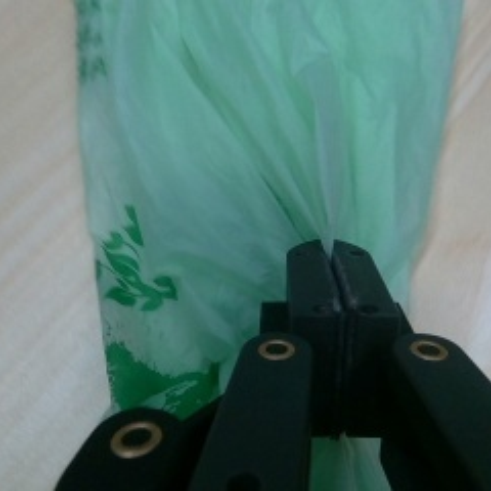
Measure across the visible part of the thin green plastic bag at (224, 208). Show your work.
Real size ~ 9.2 cm
Edges: (88, 208), (426, 208)
Apparent size = 426 - 88 = 338 px
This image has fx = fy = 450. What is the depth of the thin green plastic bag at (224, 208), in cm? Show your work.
Distance from the camera = focal length * real size / apparent size = 450 * 9.2 / 338 = 12.2 cm
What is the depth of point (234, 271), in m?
0.12
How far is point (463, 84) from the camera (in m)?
0.14
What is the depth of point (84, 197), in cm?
13.0
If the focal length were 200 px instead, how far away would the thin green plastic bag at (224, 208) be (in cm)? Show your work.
Distance from the camera = focal length * real size / apparent size = 200 * 9.2 / 338 = 5.4 cm
